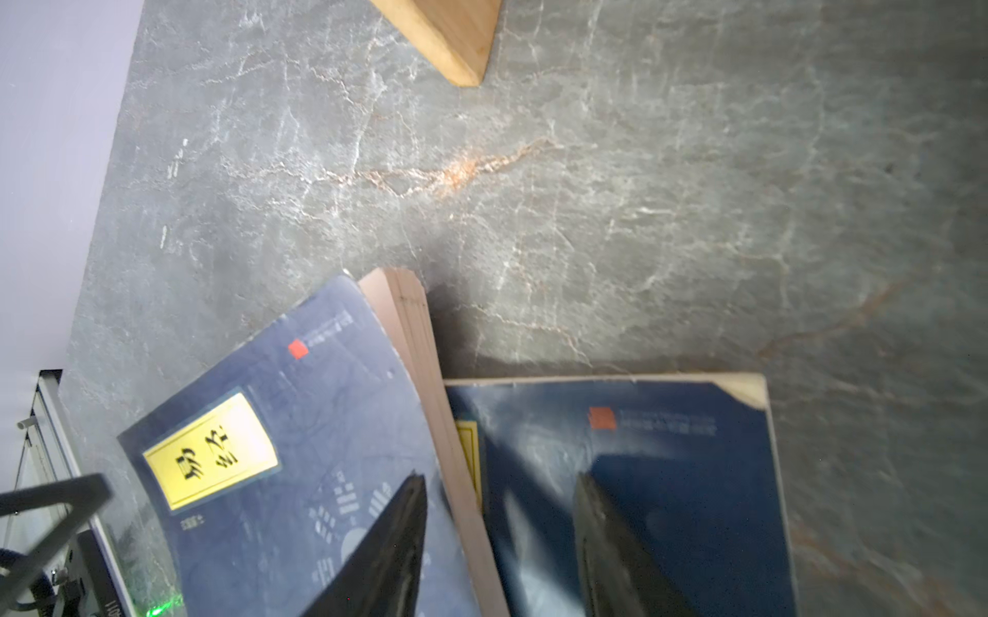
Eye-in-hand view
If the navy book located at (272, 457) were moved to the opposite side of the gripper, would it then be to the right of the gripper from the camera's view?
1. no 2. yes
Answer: 2
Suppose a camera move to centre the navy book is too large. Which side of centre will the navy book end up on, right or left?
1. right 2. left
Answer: 1
